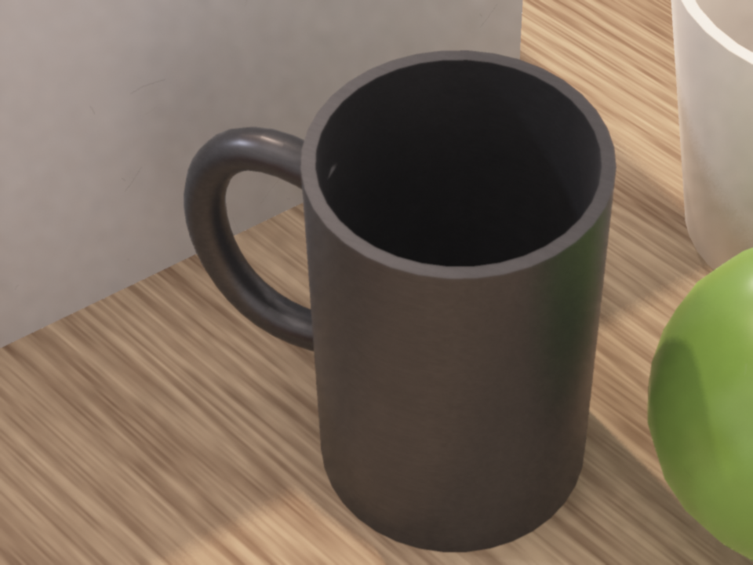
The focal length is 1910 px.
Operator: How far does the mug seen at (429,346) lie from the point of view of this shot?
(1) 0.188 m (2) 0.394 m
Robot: (2) 0.394 m
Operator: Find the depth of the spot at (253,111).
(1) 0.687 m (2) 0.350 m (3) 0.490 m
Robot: (3) 0.490 m
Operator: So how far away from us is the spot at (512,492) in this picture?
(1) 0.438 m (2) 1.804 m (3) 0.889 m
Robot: (1) 0.438 m
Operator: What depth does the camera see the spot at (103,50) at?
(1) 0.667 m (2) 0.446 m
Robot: (2) 0.446 m
